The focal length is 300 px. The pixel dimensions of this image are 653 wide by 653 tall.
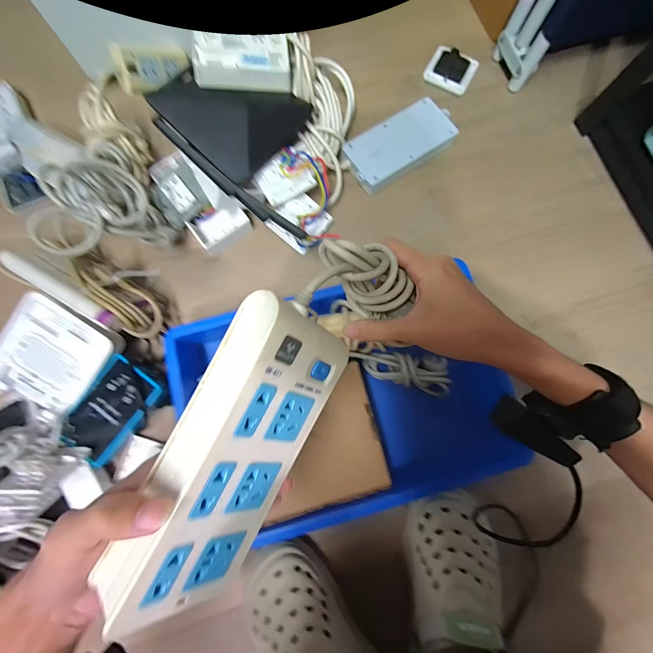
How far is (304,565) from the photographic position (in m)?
0.378

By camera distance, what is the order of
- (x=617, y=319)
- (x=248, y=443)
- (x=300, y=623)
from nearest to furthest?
1. (x=248, y=443)
2. (x=300, y=623)
3. (x=617, y=319)

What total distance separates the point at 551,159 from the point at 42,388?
935mm

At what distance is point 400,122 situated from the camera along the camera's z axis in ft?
1.712

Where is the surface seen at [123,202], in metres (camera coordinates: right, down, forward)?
(-0.301, -0.184, 0.441)

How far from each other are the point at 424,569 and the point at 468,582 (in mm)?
51

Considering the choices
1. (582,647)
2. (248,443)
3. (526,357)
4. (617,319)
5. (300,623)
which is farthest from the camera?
(617,319)

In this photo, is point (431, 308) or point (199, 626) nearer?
point (431, 308)

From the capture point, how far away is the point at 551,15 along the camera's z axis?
465 mm

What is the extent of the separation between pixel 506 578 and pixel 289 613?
0.317 meters

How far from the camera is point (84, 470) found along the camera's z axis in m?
0.401

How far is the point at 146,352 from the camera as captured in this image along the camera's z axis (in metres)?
0.458

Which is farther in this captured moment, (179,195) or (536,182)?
(536,182)

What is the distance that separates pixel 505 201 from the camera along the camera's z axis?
53.0 centimetres

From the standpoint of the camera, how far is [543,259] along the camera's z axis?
0.498 m

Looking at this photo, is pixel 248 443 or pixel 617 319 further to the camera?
pixel 617 319

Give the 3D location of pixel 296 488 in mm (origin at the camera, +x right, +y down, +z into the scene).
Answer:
(-38, 206, 377)

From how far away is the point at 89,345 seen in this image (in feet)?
1.354

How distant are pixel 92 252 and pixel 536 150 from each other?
80.0 cm

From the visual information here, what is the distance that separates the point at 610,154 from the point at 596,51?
0.815ft

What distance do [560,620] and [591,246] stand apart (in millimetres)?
564

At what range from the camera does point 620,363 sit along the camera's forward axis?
0.496 meters

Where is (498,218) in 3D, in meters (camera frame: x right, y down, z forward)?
(0.302, -0.190, 0.519)
